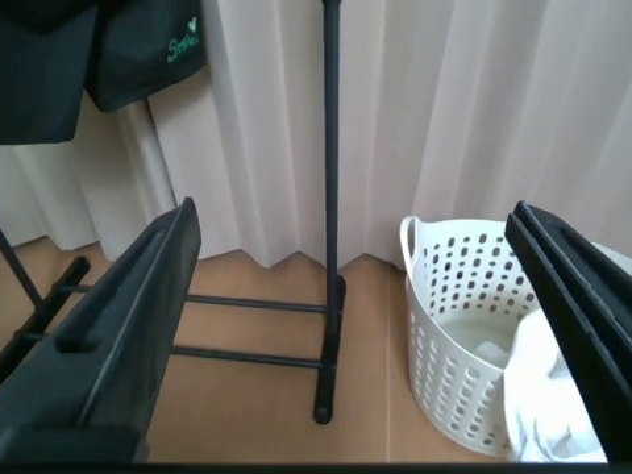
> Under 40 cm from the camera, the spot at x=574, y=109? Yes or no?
No.
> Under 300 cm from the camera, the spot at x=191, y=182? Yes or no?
Yes.
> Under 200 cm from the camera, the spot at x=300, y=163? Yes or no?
Yes.
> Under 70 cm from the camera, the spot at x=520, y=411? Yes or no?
Yes.
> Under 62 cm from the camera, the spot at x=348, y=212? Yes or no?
No.
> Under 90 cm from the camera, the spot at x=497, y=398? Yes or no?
Yes.
